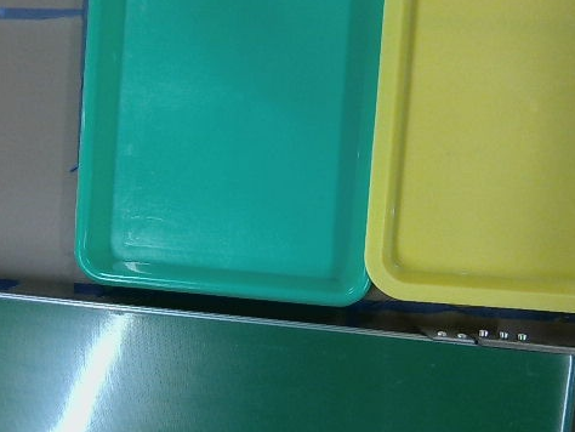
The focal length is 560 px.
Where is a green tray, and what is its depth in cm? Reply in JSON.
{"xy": [229, 104], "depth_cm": 48.2}
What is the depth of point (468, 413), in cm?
42.1
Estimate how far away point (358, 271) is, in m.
0.47
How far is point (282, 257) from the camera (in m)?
0.49
